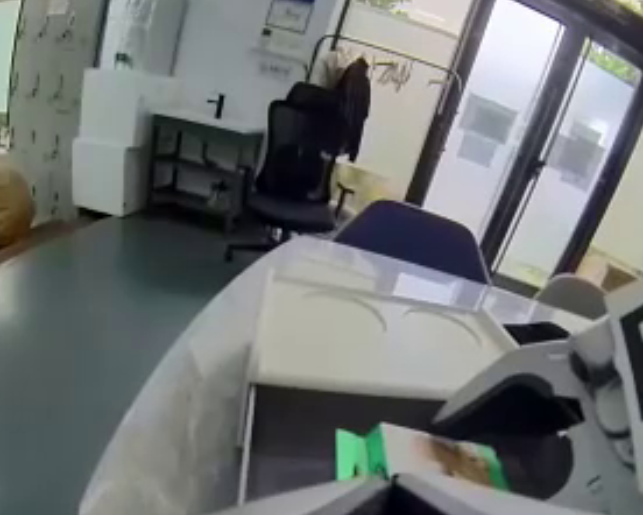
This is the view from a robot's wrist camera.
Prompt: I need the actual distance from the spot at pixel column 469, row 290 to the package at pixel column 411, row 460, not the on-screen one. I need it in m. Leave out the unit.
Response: 0.55

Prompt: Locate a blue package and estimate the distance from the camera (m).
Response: not in the image

